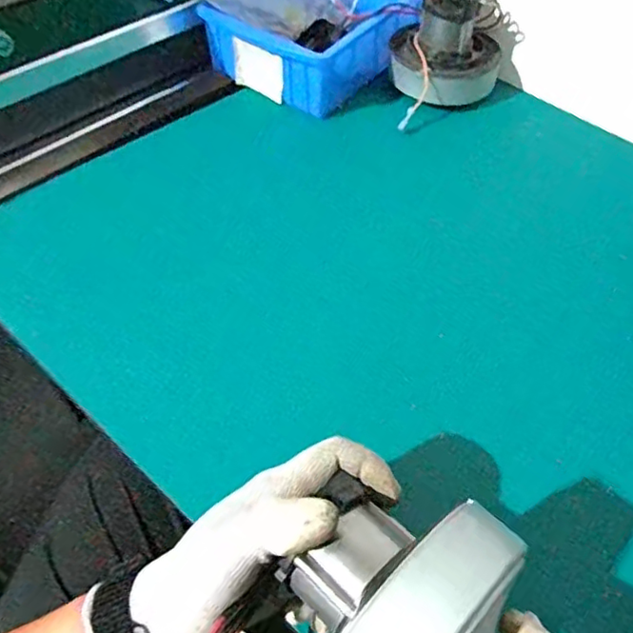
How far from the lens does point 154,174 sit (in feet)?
2.190

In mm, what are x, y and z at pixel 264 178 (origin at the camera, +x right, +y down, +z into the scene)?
(-57, -161, 703)

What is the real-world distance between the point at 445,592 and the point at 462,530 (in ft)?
0.094

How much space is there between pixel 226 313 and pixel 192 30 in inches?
12.33

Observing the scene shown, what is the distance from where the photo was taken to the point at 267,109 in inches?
26.38

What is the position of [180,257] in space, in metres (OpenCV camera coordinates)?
(-0.152, -0.067, 0.700)

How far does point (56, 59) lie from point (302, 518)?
20.55 inches

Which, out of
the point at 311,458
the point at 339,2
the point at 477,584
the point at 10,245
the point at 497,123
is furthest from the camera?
the point at 339,2

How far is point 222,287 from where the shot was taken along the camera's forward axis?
2.381 feet

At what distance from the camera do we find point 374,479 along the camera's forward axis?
30.3 cm

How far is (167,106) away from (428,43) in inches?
12.00

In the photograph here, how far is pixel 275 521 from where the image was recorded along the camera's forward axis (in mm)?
264

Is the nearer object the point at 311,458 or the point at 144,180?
the point at 311,458

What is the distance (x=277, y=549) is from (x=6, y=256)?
18.23 inches

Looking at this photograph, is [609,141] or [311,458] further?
[609,141]

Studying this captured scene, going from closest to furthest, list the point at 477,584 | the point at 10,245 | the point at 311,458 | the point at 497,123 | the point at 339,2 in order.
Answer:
the point at 477,584
the point at 311,458
the point at 10,245
the point at 497,123
the point at 339,2

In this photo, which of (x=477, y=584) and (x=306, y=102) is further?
(x=306, y=102)

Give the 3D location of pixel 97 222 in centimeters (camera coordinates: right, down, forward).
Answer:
(-22.3, -9.7, 64.5)

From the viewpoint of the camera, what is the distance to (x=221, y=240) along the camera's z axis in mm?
716

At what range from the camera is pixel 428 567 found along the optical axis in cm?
22.2

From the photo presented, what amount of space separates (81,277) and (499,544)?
1.765ft

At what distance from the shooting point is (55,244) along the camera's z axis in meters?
0.627

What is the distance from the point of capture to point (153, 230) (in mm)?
676
